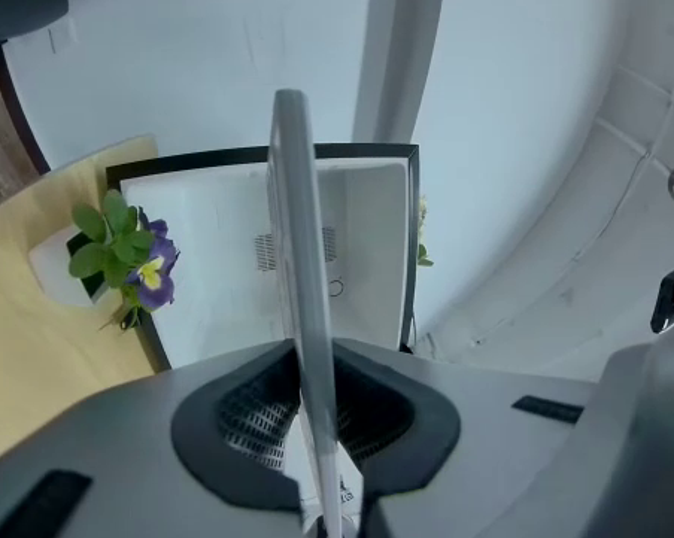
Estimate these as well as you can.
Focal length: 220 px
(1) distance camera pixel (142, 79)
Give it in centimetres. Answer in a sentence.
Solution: From the lens, pixel (142, 79) is about 34.5 centimetres away.
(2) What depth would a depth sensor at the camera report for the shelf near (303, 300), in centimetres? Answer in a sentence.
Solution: The shelf near (303, 300) lies at roughly 8.4 centimetres from the camera.
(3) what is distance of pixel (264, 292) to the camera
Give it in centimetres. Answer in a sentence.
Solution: The distance between the lens and pixel (264, 292) is 52.7 centimetres.
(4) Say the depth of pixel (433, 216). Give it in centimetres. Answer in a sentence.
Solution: The range from the camera to pixel (433, 216) is 106.7 centimetres.
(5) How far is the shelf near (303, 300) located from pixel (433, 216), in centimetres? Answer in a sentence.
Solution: In the real scene, the shelf near (303, 300) and pixel (433, 216) are separated by 112.9 centimetres, point to point.
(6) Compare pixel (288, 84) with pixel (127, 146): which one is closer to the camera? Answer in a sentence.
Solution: In this photo, of pixel (288, 84) and pixel (127, 146), the one closer to the camera is pixel (127, 146).
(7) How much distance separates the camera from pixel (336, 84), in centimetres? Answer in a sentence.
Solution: Pixel (336, 84) sits 56.2 centimetres from the camera.
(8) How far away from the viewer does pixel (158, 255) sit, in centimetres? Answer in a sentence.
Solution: The distance between the lens and pixel (158, 255) is 15.0 centimetres.
